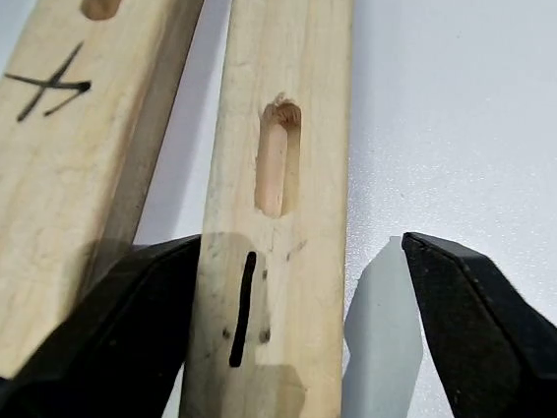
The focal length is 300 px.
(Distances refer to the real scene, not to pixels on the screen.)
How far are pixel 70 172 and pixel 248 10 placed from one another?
0.08 m

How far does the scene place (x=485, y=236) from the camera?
10.7cm

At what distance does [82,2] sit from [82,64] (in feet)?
0.09

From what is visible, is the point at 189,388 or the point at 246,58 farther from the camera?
the point at 246,58

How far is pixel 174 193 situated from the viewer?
0.404ft

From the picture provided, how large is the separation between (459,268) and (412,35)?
11.3 centimetres

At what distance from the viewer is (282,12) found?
0.333 ft

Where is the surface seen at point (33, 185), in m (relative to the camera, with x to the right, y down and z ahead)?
(-0.075, -0.007, 0.099)

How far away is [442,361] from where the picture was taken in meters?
0.07

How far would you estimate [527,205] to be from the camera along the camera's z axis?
4.27 inches

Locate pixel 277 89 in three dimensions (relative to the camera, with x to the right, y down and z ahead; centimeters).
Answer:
(0.0, -3.6, 9.3)

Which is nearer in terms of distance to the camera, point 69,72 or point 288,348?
point 288,348

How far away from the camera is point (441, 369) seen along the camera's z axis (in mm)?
75

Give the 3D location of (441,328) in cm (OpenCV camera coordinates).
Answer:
(4.3, 3.2, 7.5)

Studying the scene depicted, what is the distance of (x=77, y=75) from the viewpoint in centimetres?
11.0

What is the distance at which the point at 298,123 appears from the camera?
0.09 m

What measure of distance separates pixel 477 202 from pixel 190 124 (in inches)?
4.72

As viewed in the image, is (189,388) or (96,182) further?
(96,182)

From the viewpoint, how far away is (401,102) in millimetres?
124

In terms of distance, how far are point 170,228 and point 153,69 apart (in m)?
0.06

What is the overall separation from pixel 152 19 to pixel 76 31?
0.090 feet
